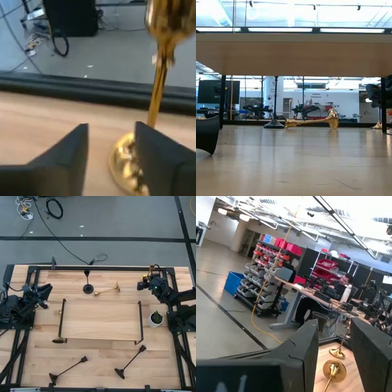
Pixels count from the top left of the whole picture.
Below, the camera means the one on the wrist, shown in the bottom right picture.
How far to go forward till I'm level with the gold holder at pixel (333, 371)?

291 mm

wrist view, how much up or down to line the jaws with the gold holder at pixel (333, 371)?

down: 310 mm

